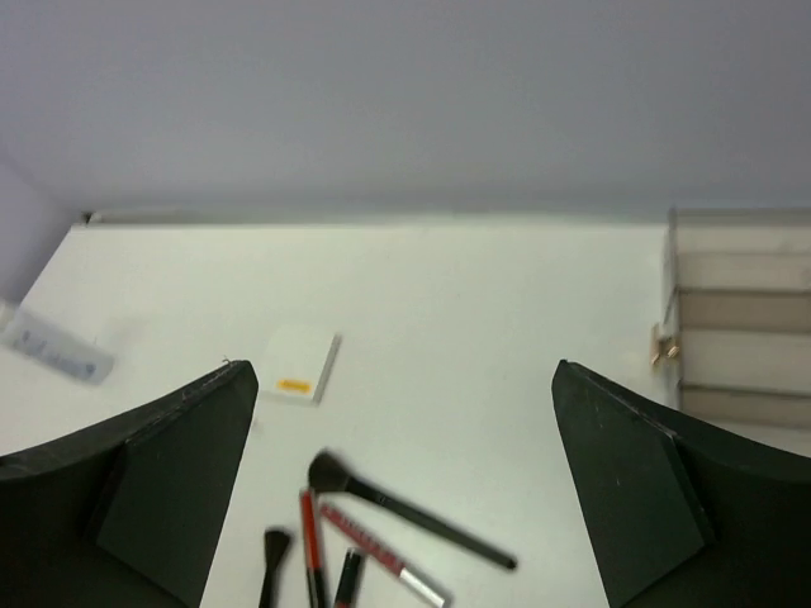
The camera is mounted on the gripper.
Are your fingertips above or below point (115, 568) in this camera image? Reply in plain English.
The fingertips appear above point (115, 568) in the camera image.
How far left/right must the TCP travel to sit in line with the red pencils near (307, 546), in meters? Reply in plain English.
The left/right displacement of the red pencils near (307, 546) relative to the tool tip is 0.078 meters left.
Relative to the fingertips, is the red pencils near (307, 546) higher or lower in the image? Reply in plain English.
The red pencils near (307, 546) is lower in the image.
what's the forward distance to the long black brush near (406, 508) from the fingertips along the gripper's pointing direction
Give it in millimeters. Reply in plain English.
The long black brush near (406, 508) lies ahead of the gripper tips, along the gripper axis, by 57 millimeters.
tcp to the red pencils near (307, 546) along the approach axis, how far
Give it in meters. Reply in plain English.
The forward offset of the red pencils near (307, 546) from the gripper's fingertips along the gripper's pointing direction is 0.035 meters.
